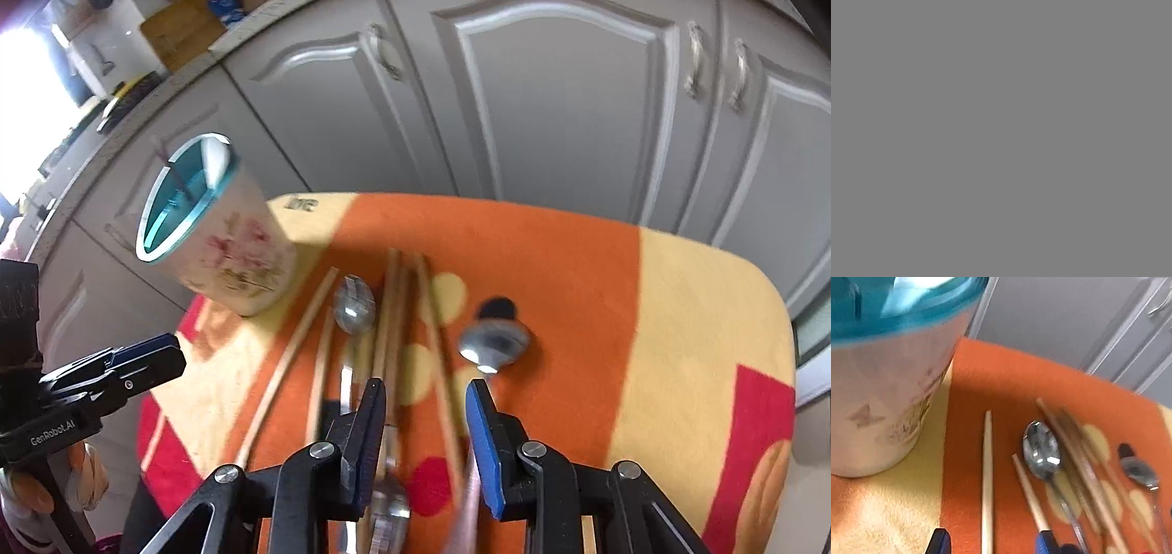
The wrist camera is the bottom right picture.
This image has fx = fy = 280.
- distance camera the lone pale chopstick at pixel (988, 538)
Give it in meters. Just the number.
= 0.156
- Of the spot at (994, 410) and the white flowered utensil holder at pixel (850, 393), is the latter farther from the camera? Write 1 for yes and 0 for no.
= 0
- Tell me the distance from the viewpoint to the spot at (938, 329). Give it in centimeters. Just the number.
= 9.0
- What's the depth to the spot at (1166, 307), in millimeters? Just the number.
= 484
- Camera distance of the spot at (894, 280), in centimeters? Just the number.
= 13.7
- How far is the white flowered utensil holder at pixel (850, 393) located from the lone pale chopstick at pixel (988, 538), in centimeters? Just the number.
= 11.6
